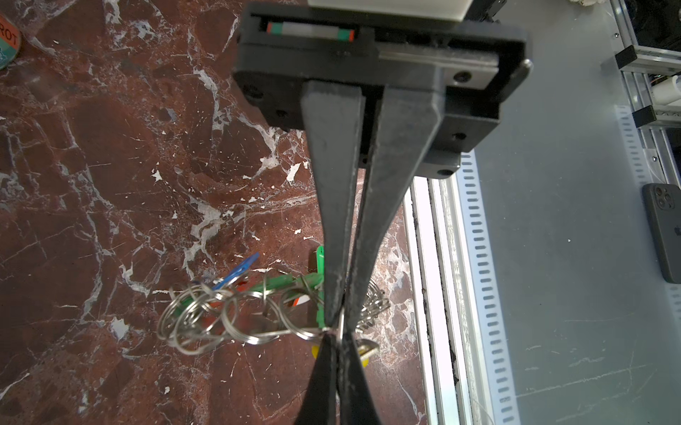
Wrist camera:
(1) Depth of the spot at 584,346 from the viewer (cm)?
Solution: 35.5cm
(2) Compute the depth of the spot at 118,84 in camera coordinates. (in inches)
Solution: 11.5in
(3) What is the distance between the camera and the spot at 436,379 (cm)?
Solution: 30.5cm
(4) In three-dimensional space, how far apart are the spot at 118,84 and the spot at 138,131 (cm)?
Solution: 6.2cm
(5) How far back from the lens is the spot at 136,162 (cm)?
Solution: 28.1cm
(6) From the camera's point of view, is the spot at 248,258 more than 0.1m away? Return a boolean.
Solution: true
